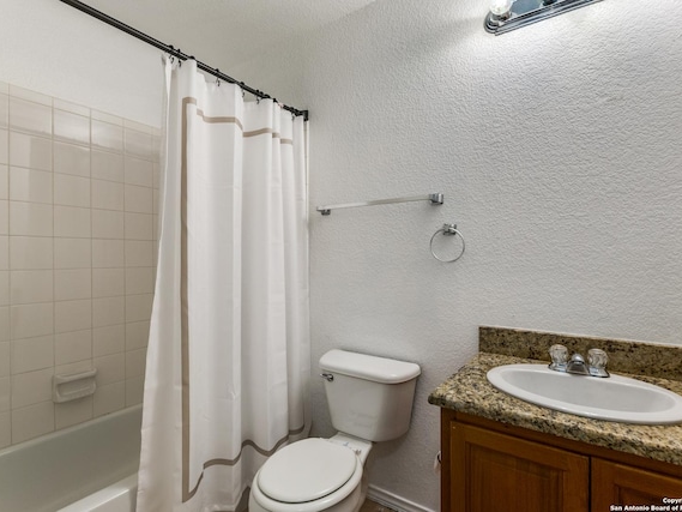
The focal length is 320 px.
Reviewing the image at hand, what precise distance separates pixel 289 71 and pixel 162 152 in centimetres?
107

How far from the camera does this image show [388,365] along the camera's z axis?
1471 mm

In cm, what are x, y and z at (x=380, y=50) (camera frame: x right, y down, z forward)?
(19, -102, 162)

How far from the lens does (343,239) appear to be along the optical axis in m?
1.73

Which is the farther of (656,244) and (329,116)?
(329,116)

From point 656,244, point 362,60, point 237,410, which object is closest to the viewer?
point 656,244

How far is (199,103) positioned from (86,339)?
1.37 meters

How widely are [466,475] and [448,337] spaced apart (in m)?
0.58

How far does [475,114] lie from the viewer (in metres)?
1.38

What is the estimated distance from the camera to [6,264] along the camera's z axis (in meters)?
1.42

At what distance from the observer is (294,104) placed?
1932 mm

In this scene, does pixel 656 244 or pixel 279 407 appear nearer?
pixel 656 244

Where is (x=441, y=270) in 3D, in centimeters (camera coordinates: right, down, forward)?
(44, 6, 145)

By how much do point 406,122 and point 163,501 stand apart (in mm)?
1879

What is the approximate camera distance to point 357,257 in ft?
5.53

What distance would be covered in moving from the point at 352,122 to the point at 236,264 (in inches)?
37.4

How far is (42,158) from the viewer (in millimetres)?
1513

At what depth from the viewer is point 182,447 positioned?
3.92ft

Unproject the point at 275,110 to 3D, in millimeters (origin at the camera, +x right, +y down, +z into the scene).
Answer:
(-335, -734, 1630)

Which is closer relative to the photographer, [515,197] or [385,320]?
[515,197]

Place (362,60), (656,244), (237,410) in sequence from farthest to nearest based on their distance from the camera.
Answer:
(362,60), (237,410), (656,244)

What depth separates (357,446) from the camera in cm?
145

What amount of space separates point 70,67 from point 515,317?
95.7 inches
